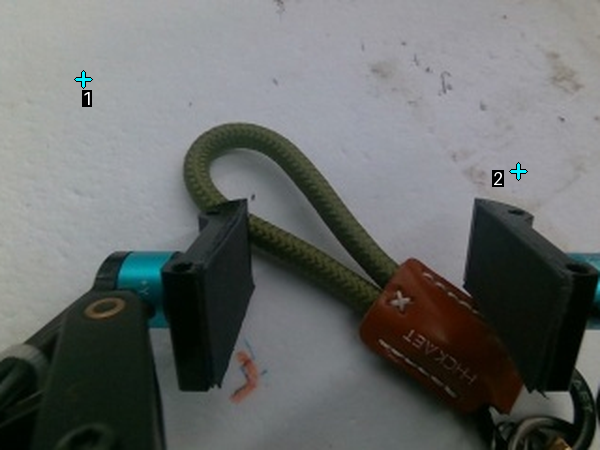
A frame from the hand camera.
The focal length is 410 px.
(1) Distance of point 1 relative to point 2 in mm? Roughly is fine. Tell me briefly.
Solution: Point 2 and point 1 sit about 146 mm from each other.
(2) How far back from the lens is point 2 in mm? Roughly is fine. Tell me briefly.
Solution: Looking through the camera, point 2 is about 134 mm away.
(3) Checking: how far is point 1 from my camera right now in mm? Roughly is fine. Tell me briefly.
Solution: Point 1 sits 134 mm from the camera.
